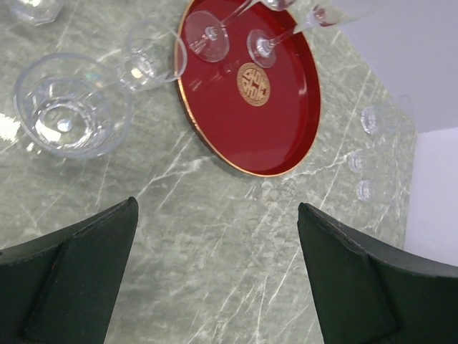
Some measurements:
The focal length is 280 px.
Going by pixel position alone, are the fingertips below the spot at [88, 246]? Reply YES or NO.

NO.

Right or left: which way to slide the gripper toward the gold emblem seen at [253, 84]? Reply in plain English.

Right for the gold emblem seen at [253, 84].

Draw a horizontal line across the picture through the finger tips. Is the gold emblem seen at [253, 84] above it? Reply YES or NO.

YES.

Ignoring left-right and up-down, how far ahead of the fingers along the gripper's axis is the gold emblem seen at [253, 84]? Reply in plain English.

32.0 cm from the fingertips.

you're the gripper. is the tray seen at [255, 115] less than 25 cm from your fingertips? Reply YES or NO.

NO.

